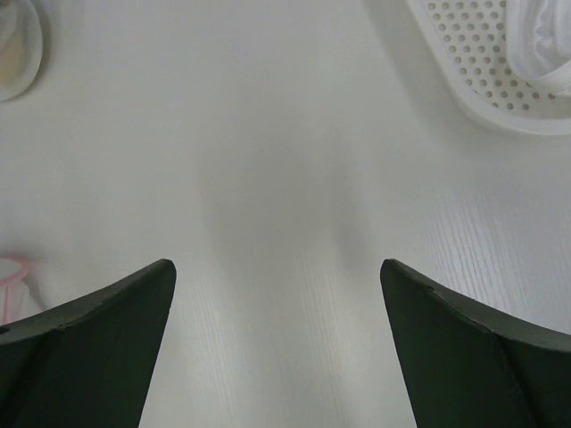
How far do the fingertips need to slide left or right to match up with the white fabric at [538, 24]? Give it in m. That's 0.215 metres to the right.
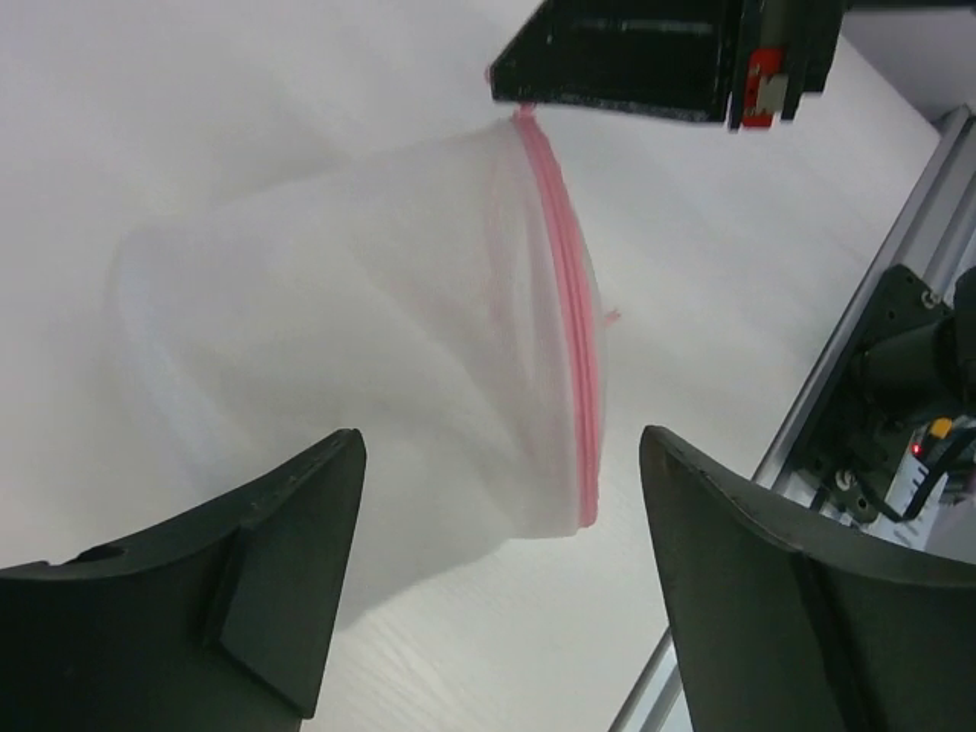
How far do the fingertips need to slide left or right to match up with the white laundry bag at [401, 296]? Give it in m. That's 0.054 metres to the left.
